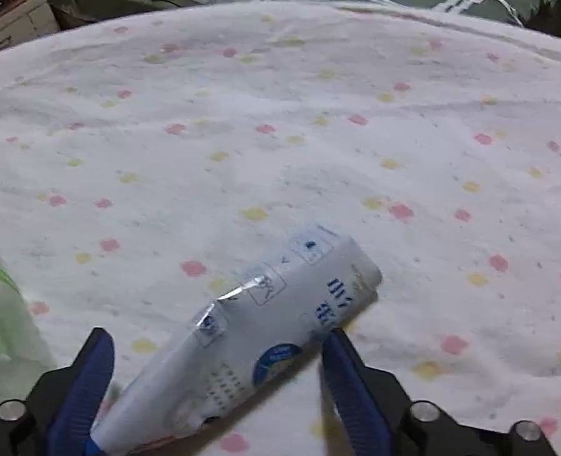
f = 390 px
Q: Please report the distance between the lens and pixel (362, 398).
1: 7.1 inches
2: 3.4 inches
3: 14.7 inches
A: 2
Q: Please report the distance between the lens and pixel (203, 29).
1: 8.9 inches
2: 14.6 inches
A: 1
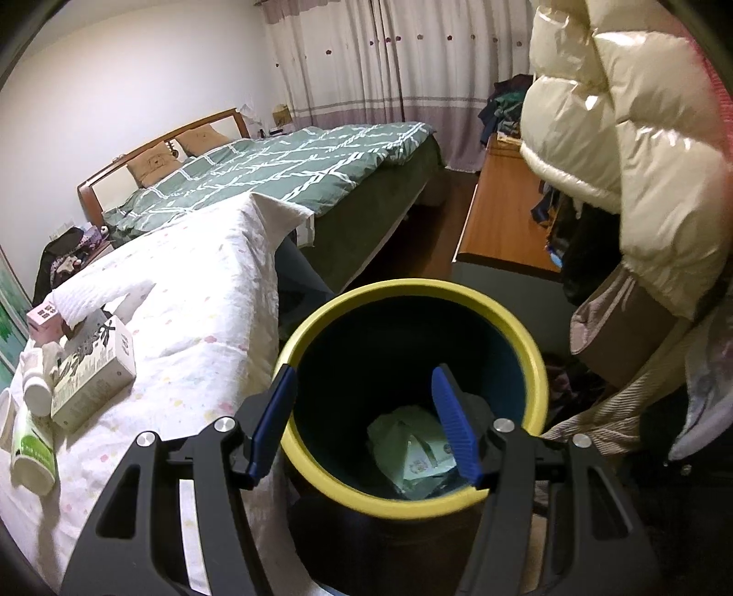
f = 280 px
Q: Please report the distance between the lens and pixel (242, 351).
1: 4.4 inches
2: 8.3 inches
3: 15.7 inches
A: 2
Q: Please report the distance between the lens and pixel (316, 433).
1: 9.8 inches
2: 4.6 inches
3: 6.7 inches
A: 1
